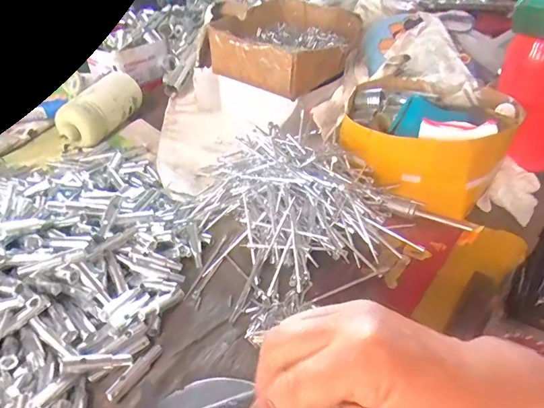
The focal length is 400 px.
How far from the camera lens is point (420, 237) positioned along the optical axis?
41.8 cm

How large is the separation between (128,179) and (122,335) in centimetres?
24.3

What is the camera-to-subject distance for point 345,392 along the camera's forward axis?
0.190 meters

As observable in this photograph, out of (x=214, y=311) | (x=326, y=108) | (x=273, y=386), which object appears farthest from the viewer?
(x=326, y=108)

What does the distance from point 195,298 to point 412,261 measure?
209 mm

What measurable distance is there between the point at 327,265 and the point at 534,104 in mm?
426

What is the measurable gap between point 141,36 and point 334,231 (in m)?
0.574

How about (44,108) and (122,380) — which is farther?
(44,108)

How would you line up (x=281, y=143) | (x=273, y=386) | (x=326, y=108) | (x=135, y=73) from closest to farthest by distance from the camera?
(x=273, y=386) < (x=281, y=143) < (x=326, y=108) < (x=135, y=73)

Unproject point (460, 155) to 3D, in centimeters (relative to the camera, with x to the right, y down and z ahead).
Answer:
(18.1, -4.6, 38.7)

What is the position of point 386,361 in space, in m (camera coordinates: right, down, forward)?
(0.054, 0.074, 0.191)

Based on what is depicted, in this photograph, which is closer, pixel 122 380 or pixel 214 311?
pixel 122 380

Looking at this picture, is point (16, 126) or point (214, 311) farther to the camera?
point (16, 126)

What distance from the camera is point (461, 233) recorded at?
412 mm

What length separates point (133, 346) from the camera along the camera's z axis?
0.332 metres

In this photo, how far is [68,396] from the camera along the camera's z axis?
30.0cm

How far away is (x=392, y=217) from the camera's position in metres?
0.444

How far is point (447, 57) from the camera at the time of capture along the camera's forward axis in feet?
1.570

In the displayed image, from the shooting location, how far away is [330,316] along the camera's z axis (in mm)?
223

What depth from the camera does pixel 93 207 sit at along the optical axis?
39.9 cm

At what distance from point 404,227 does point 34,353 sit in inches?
14.00

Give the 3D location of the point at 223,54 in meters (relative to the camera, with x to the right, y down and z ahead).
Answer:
(-0.063, -0.195, 0.528)

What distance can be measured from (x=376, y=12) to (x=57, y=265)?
583mm
